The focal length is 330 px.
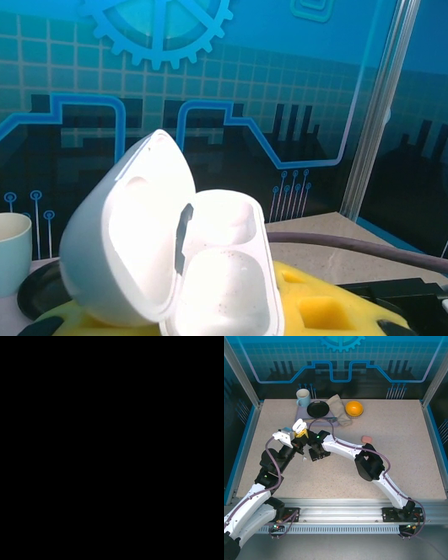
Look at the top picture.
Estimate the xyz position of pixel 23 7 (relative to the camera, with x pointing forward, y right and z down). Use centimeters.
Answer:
(44.4, -28.2, -22.5)

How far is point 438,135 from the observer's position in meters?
0.762

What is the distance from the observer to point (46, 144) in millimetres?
518

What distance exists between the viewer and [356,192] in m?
0.934

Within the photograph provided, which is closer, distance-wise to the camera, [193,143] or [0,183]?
[0,183]

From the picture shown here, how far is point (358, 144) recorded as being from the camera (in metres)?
0.909

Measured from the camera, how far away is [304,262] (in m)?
0.683

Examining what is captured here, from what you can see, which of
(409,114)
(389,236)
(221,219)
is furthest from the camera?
(389,236)

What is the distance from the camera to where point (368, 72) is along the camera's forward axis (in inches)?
32.98

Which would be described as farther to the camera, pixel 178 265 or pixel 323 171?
pixel 323 171

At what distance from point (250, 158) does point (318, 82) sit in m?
0.241

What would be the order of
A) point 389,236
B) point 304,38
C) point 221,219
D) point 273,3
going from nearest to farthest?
1. point 221,219
2. point 273,3
3. point 304,38
4. point 389,236

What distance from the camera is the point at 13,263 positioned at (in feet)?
1.515

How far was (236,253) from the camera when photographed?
73 millimetres

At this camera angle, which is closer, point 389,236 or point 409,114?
point 409,114

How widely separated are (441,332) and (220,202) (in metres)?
0.101

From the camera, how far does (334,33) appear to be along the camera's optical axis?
74.0 centimetres

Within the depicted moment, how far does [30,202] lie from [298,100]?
0.578 meters

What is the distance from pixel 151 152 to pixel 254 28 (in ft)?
2.048

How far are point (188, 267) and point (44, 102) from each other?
52.2 cm

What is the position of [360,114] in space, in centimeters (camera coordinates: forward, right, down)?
(87.3, 35.8, -14.2)

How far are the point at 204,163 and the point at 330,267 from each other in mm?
336

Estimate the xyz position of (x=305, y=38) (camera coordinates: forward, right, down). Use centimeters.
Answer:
(70.5, 17.4, -27.9)
